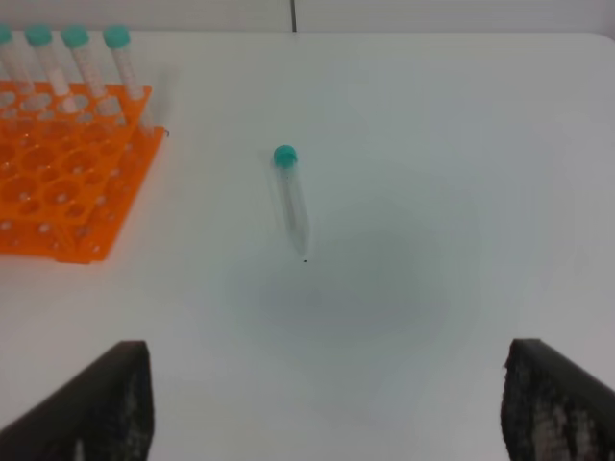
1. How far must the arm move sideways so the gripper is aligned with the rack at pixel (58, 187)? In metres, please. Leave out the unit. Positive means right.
-0.189
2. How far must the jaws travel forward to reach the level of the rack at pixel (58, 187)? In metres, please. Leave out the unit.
0.346
